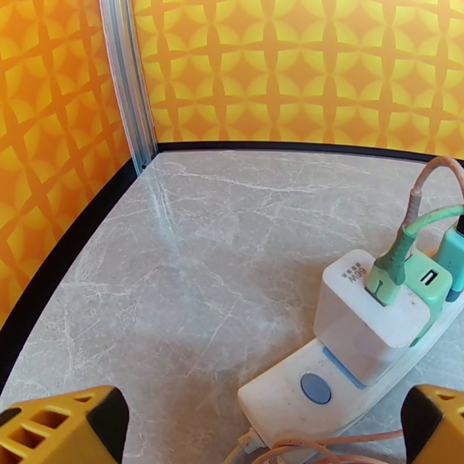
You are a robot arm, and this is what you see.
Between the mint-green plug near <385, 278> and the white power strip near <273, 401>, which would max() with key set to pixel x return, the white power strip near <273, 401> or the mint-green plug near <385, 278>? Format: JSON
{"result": "the mint-green plug"}
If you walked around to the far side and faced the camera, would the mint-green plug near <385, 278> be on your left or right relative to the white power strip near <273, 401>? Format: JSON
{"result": "left"}
